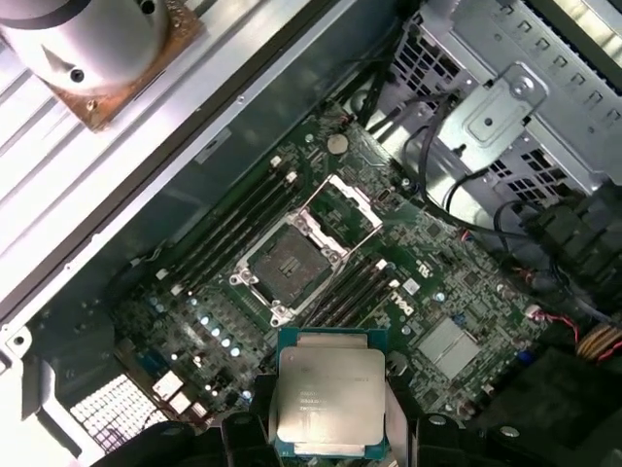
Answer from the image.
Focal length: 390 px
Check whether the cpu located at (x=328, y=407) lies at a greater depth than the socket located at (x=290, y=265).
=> Nope
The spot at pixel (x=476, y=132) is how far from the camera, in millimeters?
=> The camera is 288 mm from the spot at pixel (x=476, y=132).
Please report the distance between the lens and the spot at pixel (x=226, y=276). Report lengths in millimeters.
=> Somewhere near 366 mm.
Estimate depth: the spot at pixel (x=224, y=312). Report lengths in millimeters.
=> Looks like 359 mm.
